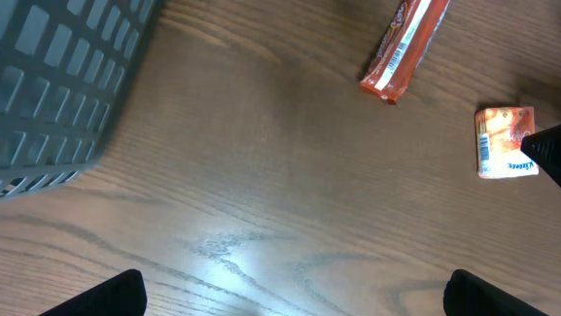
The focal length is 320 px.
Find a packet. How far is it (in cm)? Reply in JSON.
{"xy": [420, 14], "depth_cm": 32.2}
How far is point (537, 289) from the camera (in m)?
0.371
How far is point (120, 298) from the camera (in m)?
0.083
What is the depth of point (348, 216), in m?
0.356
